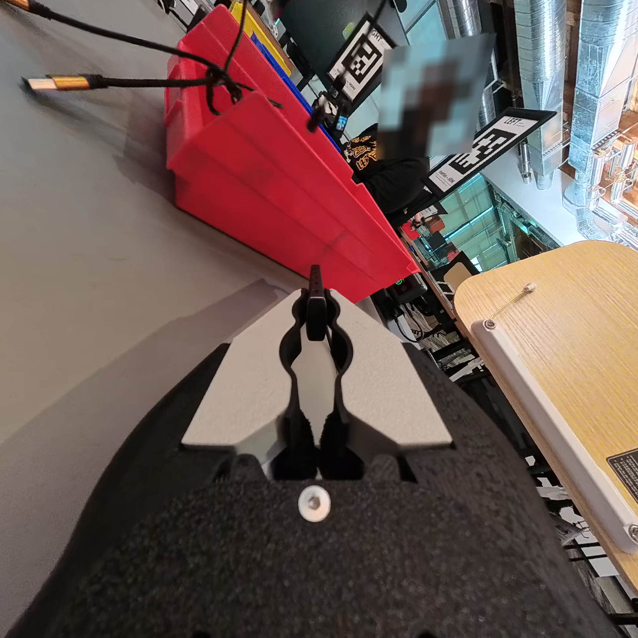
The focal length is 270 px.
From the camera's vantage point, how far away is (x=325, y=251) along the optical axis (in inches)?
11.18

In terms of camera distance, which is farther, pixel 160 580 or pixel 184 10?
pixel 184 10

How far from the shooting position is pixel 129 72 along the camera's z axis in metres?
0.27

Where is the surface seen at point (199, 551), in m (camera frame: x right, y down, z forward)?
(-0.020, 0.038, 0.044)

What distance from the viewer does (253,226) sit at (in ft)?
0.77

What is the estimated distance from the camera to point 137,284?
0.480 feet

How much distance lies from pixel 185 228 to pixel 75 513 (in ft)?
0.58

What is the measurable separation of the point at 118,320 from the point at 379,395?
0.13 meters

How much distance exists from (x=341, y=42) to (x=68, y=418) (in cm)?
412.8

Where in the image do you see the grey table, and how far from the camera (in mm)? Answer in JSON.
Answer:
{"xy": [86, 259], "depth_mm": 132}

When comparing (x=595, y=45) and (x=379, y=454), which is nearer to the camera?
(x=379, y=454)

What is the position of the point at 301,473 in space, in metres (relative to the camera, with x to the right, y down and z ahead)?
(-0.010, 0.093, 0.161)

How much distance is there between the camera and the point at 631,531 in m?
0.21

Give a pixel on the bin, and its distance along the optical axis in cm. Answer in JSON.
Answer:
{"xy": [276, 179], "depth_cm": 20.1}

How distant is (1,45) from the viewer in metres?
0.16

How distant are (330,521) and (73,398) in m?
0.11

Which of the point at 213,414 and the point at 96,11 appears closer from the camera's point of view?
the point at 213,414

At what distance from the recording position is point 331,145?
39.0cm

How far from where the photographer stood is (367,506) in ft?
0.16

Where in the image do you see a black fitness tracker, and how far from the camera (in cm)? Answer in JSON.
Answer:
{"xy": [315, 310], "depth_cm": 11.9}
